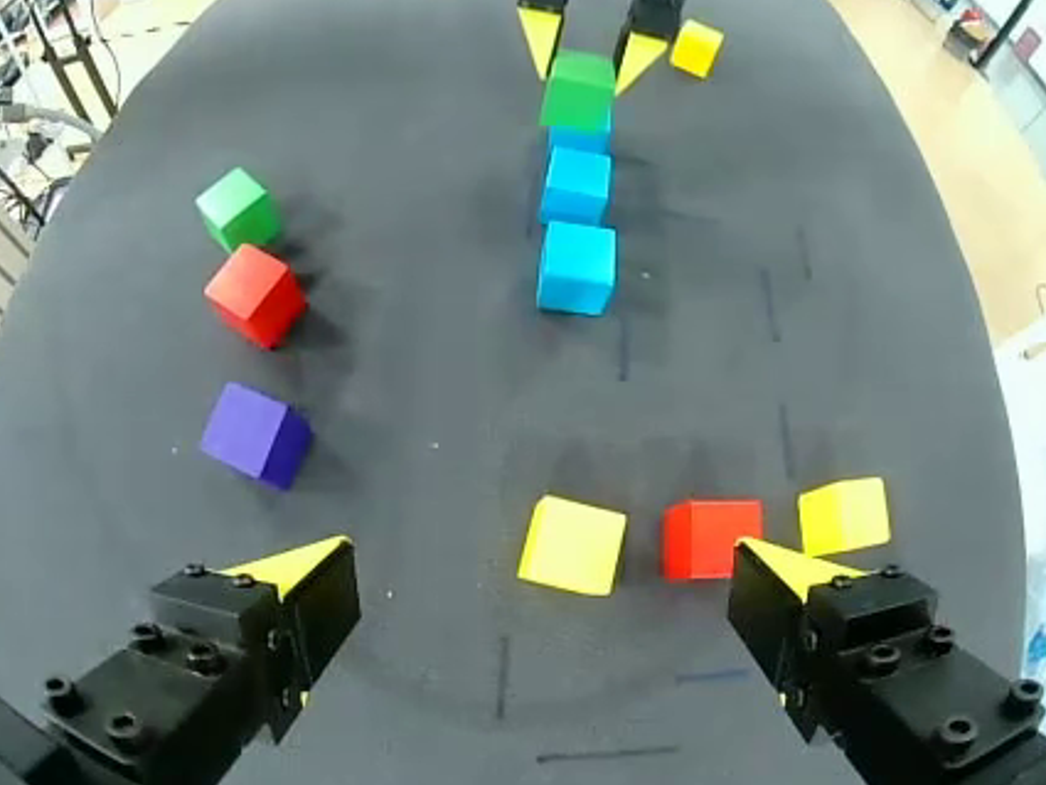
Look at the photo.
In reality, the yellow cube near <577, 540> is 3.3 cm wide.
